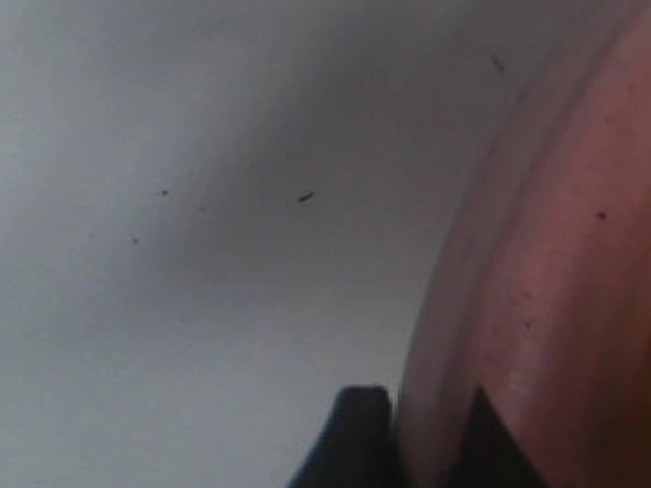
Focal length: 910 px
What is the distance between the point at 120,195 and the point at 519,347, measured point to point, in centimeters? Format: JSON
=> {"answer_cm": 10.3}
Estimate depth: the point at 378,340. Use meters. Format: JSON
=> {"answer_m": 0.223}
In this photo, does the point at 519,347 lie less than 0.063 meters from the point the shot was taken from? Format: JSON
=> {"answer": false}
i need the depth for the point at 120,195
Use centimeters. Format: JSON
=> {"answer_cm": 19.4}
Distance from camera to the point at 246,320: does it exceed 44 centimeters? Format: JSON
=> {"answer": false}
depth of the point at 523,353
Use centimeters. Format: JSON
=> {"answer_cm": 12.2}
